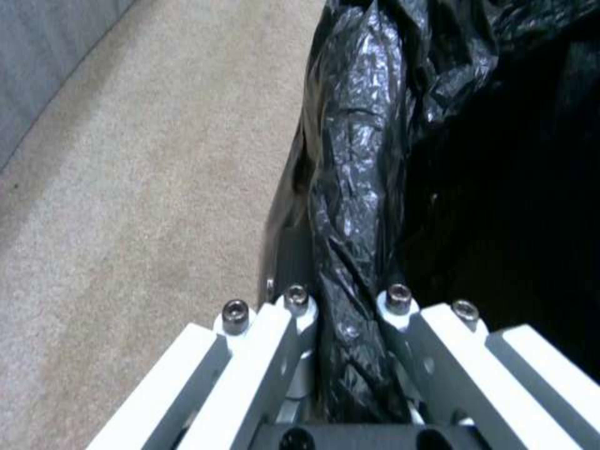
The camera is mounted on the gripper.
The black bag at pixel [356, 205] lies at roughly 11 cm from the camera.
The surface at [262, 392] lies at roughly 7 cm from the camera.
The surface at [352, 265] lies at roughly 11 cm from the camera.
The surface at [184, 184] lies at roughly 38 cm from the camera.
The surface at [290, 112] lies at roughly 44 cm from the camera.
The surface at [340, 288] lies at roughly 10 cm from the camera.
